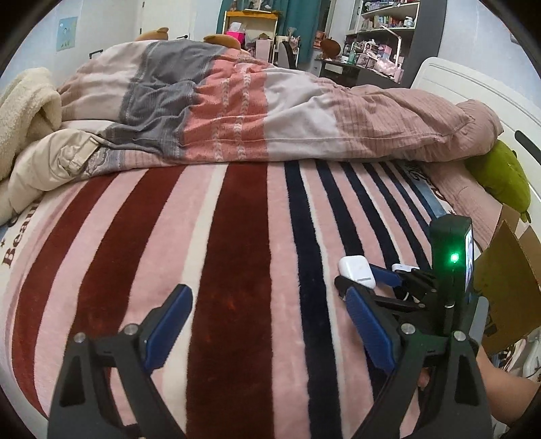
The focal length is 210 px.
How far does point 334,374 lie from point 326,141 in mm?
392

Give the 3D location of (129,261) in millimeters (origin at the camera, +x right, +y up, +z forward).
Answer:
(-165, -39, 202)

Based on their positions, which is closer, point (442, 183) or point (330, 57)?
point (442, 183)

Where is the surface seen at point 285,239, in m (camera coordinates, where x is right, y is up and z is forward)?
(0.020, -0.014, 0.266)

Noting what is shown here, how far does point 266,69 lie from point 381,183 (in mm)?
401

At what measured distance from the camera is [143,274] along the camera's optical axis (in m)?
0.20

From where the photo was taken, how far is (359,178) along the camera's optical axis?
0.42m

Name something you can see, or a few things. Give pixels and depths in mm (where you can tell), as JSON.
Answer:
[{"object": "striped blanket", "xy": [237, 270], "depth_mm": 224}, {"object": "cream fleece", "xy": [27, 101]}, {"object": "cardboard box", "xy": [507, 280]}, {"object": "green plush", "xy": [504, 179]}, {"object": "rumpled quilt", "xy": [237, 111], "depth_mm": 346}]

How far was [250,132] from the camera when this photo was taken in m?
0.35

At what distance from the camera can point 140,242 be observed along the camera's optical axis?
0.730ft

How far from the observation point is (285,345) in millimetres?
175

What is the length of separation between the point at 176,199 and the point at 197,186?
4.4cm

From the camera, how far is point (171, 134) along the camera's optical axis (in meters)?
0.33

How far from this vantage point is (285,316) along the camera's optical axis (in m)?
0.20

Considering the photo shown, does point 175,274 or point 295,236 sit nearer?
point 175,274

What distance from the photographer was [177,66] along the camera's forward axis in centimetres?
34.5

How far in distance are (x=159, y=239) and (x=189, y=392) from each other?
0.18m
